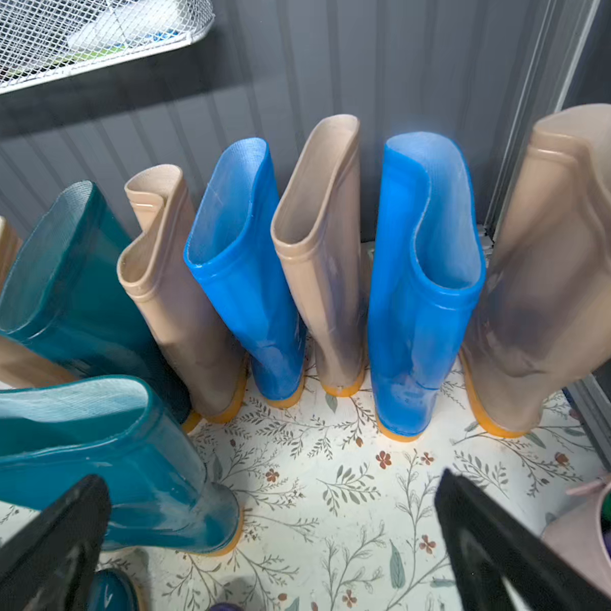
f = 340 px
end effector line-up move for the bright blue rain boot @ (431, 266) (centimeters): right by 9.0; up by 1.3
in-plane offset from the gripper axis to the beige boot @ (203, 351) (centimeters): left by 7.7; down by 10.9
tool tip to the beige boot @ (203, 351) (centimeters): 26.0
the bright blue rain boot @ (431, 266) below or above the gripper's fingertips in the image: above
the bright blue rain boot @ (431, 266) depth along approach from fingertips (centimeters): 12.9
